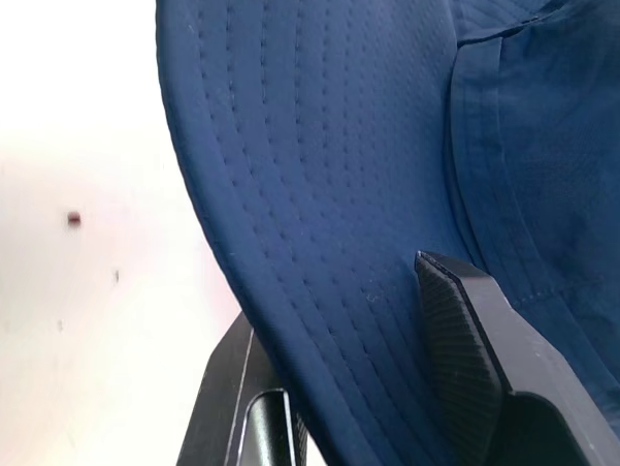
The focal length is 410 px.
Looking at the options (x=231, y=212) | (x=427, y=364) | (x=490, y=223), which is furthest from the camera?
(x=490, y=223)

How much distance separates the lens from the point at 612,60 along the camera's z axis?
4.88 inches

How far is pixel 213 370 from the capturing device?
6.6 centimetres

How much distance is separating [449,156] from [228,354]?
10.3 centimetres

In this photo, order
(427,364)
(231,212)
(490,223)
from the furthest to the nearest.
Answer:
(490,223), (427,364), (231,212)

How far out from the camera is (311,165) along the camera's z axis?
0.264 feet

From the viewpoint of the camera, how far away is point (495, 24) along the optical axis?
0.16m

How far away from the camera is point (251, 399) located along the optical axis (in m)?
0.06

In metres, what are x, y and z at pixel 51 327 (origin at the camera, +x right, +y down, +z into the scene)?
(-0.113, 0.041, 0.173)

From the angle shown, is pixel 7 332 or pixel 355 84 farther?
pixel 7 332

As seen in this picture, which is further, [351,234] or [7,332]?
[7,332]

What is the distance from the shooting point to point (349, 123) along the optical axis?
0.10 metres

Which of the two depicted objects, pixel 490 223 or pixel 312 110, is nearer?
pixel 312 110

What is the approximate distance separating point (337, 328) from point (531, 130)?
0.10 meters

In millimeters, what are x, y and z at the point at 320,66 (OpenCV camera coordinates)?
(2, -35, 86)

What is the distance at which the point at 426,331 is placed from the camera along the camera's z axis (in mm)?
87

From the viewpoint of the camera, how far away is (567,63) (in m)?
0.13

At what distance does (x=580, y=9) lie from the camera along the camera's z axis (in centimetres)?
13.5

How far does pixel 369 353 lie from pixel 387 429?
0.01 meters

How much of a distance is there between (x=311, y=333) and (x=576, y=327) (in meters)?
0.09

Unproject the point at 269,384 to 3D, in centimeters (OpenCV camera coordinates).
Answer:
(-0.6, 2.3, 6.2)

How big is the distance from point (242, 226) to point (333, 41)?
0.177 feet

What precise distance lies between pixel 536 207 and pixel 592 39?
58mm
